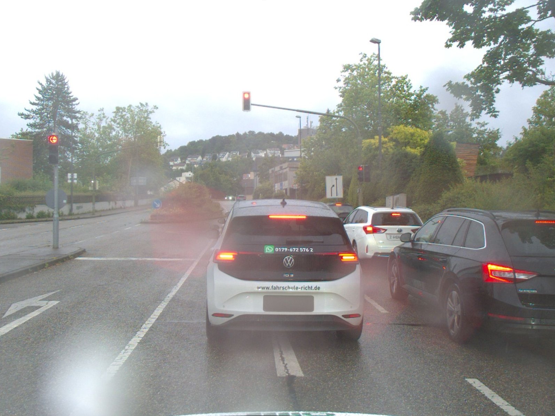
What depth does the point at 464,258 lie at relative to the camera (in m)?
5.90

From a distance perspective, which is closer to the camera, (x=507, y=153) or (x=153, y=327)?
(x=153, y=327)

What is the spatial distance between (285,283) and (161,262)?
8836 millimetres

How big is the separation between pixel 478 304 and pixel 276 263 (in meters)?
2.13

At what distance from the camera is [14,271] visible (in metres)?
11.1

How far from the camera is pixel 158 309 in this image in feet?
26.3

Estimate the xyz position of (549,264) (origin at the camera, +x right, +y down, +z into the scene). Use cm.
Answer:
(266, 53, 557)

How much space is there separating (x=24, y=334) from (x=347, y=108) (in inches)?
2210

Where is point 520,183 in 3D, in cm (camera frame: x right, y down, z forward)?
(934, -89, 2183)

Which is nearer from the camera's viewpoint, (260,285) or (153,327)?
(260,285)

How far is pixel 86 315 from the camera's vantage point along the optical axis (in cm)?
761

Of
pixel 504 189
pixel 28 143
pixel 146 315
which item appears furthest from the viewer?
pixel 28 143

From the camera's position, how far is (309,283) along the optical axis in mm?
5735

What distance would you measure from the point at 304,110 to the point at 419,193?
7378 mm

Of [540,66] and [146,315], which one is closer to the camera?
[146,315]

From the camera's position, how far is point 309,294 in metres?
5.77

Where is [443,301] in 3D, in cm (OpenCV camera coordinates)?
(208, 112, 710)

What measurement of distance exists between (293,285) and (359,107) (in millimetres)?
49076

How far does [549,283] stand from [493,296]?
528 mm

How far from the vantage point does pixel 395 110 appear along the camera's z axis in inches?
2126

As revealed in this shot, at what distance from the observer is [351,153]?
153ft

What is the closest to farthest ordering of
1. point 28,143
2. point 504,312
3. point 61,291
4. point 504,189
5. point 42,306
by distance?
point 504,312
point 42,306
point 61,291
point 504,189
point 28,143

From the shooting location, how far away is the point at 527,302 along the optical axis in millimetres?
5544
